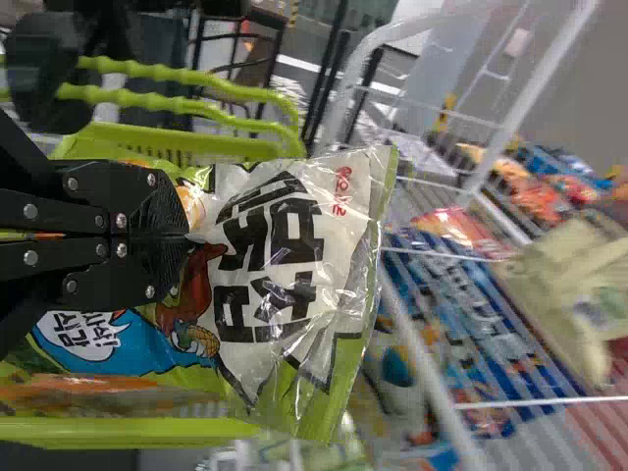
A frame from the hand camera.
Tell me the distance from the viewpoint to point (490, 286).
about 43.3 centimetres
What's the depth to point (526, 367)?
about 37.7 centimetres
What's the 3D distance point (490, 286) to point (584, 191)?
about 114.9 centimetres
Point (538, 200) to point (526, 367), how far?
about 87.4 centimetres
